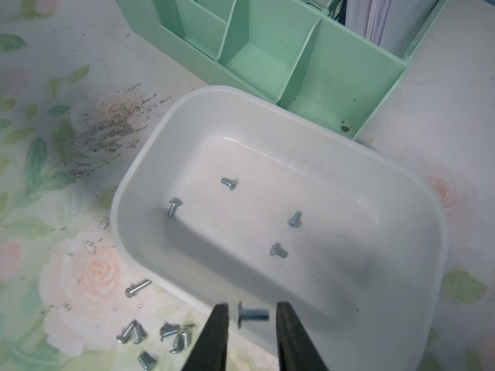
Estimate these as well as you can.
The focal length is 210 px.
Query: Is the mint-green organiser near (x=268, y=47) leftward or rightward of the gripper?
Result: Right.
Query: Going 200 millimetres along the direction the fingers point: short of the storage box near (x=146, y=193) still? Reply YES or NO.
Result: NO.
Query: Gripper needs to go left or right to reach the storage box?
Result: Left.
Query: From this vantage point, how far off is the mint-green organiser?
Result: 242 millimetres.
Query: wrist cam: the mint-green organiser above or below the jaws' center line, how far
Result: 119 millimetres up.
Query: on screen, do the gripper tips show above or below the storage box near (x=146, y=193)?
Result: Below.
